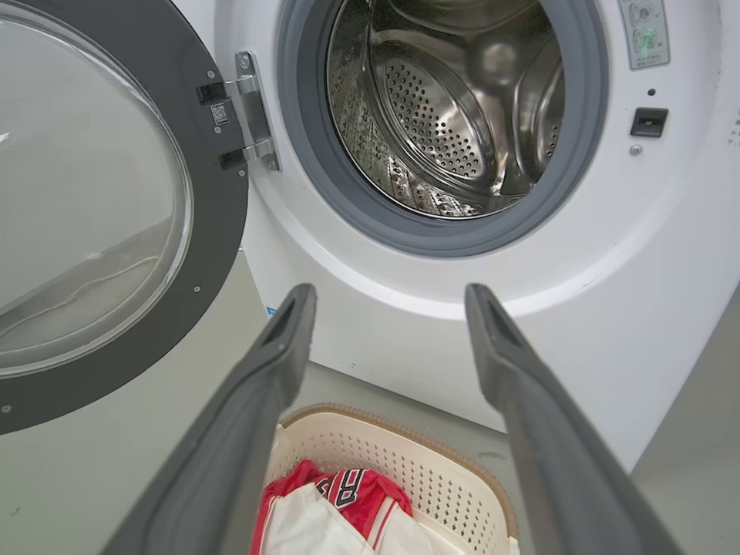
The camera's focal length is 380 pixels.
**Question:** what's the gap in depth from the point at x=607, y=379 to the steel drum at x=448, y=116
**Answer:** 30.9 centimetres.

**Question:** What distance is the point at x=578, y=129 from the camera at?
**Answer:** 31.3 centimetres.

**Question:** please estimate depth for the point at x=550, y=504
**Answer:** 6.0 centimetres.

